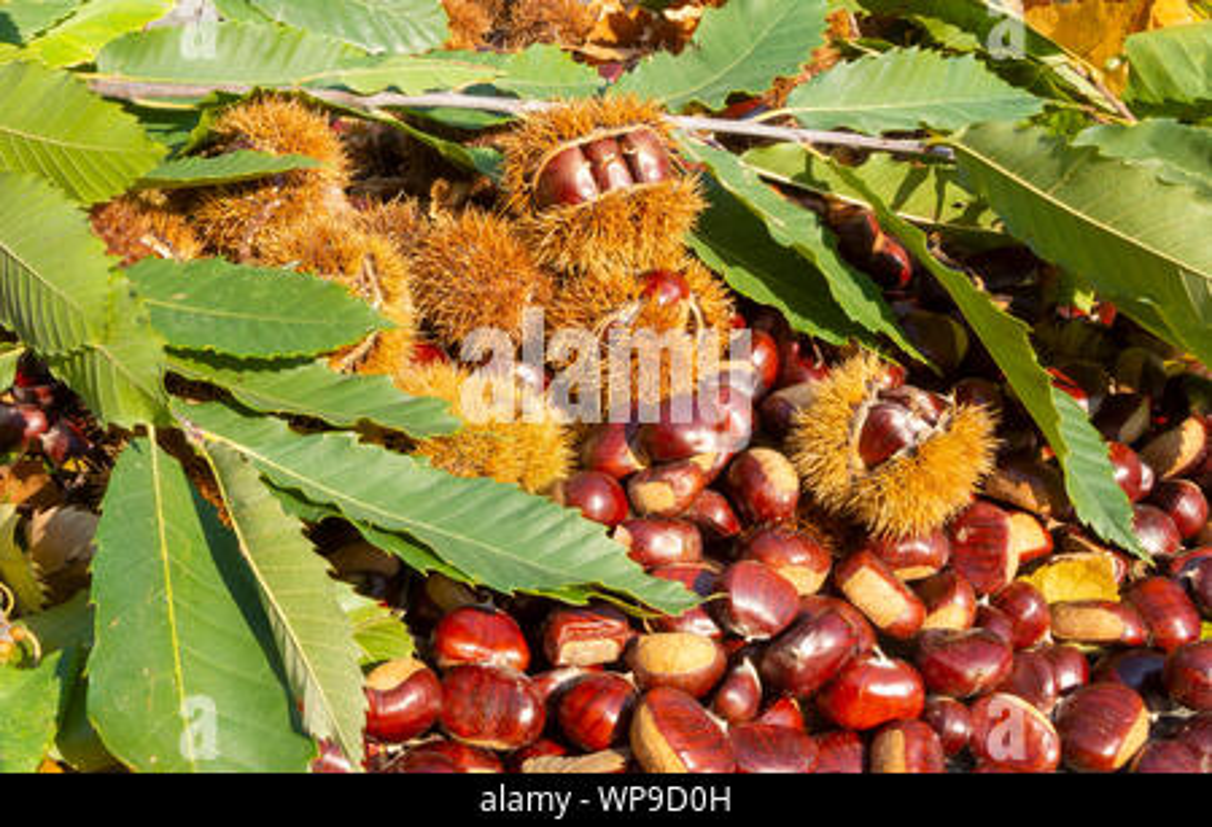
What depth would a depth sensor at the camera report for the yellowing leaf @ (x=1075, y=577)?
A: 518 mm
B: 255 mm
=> A
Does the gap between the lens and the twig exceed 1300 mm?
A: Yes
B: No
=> B
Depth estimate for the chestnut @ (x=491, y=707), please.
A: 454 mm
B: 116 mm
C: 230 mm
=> A
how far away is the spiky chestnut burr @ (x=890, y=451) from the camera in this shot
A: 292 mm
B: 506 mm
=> B
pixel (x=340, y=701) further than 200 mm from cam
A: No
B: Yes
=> B
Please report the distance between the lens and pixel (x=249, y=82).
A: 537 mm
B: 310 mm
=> A
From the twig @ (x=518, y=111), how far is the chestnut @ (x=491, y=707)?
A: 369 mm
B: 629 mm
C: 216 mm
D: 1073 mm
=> C
